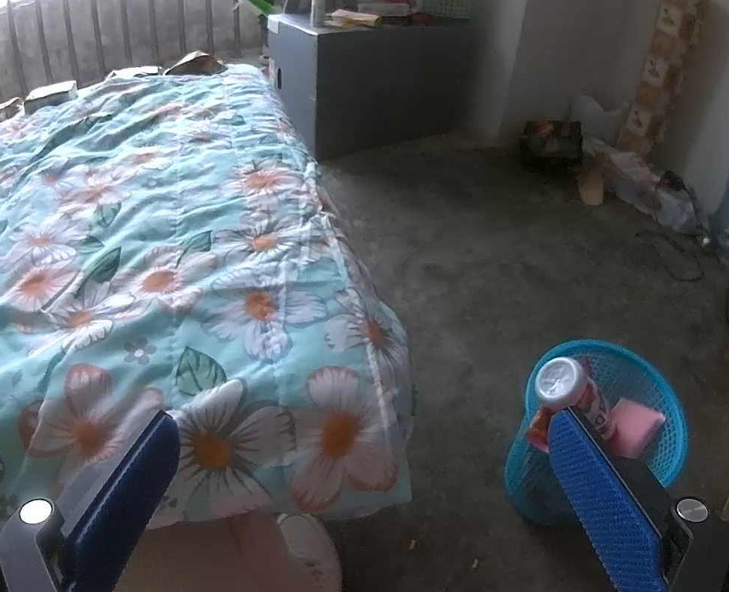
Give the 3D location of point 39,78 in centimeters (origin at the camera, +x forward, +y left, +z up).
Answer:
(172.3, 168.0, 111.1)

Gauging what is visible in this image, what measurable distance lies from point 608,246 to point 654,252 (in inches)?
6.45

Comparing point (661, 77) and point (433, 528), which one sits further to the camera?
point (661, 77)

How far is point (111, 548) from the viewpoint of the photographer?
0.232ft

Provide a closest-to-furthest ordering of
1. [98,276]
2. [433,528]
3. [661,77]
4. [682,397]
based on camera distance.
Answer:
[98,276] < [433,528] < [682,397] < [661,77]

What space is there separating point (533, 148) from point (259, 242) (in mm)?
1308

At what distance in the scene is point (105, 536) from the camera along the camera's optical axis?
70 mm

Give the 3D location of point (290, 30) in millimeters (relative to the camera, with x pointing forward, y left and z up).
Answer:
(1165, 217, 774)

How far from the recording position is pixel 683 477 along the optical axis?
67.0cm

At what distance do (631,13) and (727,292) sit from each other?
113.9cm

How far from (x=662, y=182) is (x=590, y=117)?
0.359 metres

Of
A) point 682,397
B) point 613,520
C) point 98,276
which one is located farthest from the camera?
point 682,397

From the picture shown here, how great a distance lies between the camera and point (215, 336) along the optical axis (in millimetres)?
229

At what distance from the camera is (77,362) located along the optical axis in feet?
0.643

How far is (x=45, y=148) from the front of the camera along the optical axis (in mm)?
383

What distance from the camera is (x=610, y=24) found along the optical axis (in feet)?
4.389

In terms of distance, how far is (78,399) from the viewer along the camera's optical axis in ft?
0.608

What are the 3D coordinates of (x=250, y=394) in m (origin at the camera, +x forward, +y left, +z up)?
(0.205, 0.053, -0.046)

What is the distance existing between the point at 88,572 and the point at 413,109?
4.950ft

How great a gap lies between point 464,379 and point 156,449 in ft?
2.555

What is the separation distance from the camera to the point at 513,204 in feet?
4.127

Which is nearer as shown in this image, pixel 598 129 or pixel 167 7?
pixel 598 129
